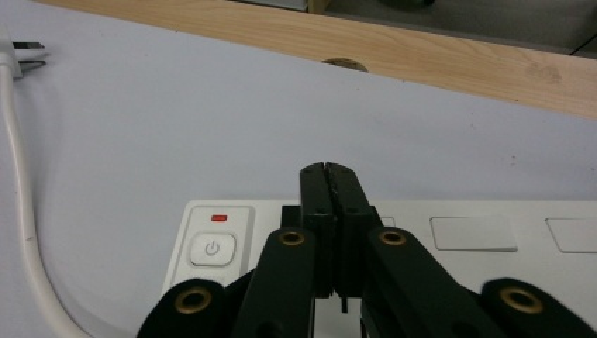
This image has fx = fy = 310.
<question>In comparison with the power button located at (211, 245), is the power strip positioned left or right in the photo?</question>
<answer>Right</answer>
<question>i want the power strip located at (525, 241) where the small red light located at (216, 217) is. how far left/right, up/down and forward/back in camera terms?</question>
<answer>Left 122 mm / up 7 mm / forward 15 mm</answer>
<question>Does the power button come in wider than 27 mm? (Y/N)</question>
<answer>N</answer>
